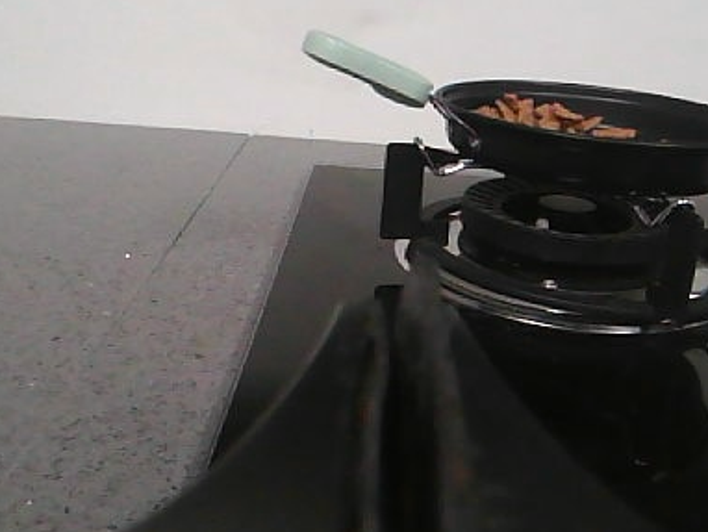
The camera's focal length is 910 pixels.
Need depth of the pale green handle at (369, 65) from the camera. Tell me briefly.
=> Roughly 0.395 m.
Looking at this photo, is the point at (369, 63) or the meat at (556, 115) farther from where the picture was taken? Tell me briefly.
=> The meat at (556, 115) lies farther out.
Straight-line distance, the pale green handle at (369, 65) to the meat at (556, 115)? Tell me briefly.
=> Best guess: 0.142 m.
Under 0.31 m from the camera, the point at (108, 314)? (yes/no)
=> no
Depth comparison between the point at (430, 50) and the point at (516, 210): which is farther? Tell me briefly.
=> The more distant is the point at (430, 50).
What's the camera's distance to the point at (395, 130)? Tell me briefly.
=> I'd estimate 0.738 m.
